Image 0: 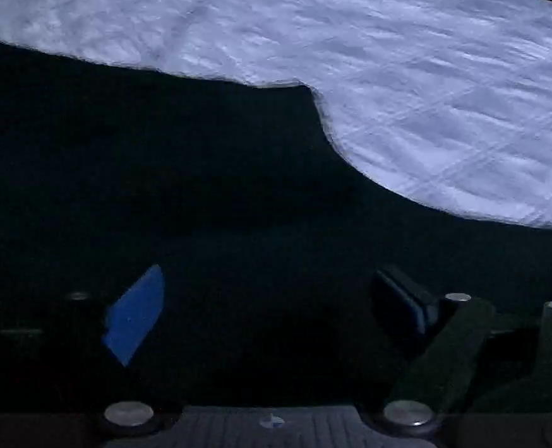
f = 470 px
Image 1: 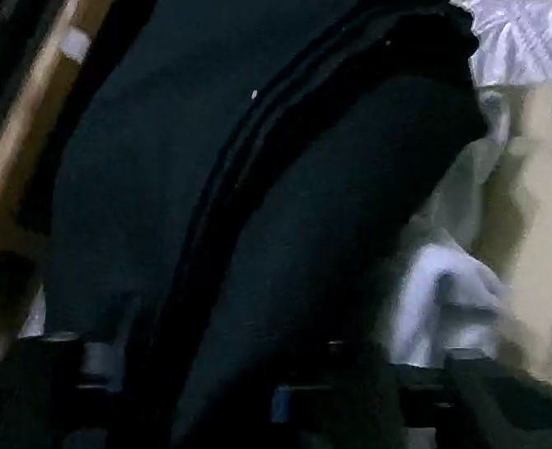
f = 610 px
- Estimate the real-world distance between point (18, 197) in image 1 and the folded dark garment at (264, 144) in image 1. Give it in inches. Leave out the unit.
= 31.9
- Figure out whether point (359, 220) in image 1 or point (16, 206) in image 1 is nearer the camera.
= point (359, 220) in image 1
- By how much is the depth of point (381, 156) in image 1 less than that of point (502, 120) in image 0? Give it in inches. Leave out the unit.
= 5.3
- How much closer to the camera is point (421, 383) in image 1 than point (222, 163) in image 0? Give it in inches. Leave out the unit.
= 5.1
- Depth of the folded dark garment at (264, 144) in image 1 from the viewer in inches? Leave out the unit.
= 4.2
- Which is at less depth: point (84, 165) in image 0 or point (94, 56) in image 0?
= point (84, 165) in image 0
